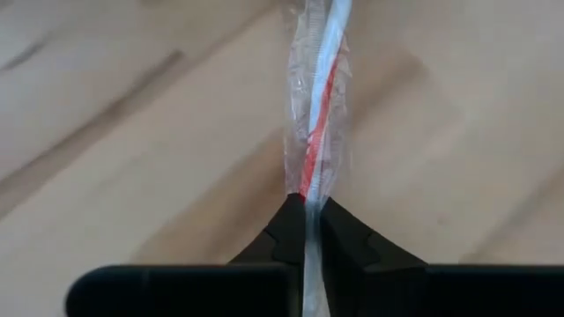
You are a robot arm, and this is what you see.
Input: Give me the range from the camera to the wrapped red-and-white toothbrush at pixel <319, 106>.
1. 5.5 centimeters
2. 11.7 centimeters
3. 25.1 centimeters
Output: 2.
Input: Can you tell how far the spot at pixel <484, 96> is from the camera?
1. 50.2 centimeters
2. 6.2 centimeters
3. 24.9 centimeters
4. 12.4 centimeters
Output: 4.
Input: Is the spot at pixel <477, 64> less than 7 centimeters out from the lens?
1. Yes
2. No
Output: 2.
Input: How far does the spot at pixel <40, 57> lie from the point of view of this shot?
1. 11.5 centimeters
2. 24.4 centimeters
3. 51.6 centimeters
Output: 1.
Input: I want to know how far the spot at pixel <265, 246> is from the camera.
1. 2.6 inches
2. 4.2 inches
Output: 1.
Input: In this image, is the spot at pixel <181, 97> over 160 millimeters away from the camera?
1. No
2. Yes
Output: 1.
